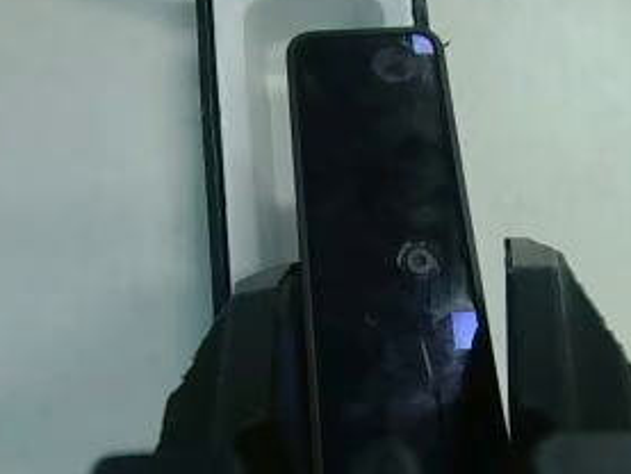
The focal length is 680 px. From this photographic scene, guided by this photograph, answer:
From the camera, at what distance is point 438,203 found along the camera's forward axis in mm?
105

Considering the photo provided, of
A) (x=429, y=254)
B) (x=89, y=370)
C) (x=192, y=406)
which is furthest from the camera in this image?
(x=89, y=370)

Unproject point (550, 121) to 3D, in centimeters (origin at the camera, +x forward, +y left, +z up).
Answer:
(16.8, -5.9, 2.9)

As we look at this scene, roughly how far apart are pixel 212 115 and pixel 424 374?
0.270ft

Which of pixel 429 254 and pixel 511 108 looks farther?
pixel 511 108

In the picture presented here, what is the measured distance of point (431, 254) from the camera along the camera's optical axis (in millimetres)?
102

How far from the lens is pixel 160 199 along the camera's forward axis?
170mm

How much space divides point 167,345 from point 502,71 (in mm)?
107

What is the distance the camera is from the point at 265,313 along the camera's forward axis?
9.5 centimetres

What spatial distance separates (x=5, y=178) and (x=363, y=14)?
0.308 feet

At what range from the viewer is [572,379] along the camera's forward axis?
0.246ft

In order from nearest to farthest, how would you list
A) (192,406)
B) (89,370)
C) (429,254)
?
(192,406) < (429,254) < (89,370)

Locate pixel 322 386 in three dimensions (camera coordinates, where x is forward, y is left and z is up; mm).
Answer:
(95, -1, -21)

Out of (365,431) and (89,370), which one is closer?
(365,431)

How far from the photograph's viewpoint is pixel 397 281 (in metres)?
0.10

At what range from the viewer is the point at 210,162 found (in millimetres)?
151

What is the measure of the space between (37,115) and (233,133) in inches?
2.26

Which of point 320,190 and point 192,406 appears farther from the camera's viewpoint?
point 320,190

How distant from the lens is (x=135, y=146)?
174 millimetres

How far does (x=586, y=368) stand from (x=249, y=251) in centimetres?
8.2

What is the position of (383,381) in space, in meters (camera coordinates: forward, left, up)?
(0.095, -0.010, -0.021)

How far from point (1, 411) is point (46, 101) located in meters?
0.07

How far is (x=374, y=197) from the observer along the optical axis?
106 mm
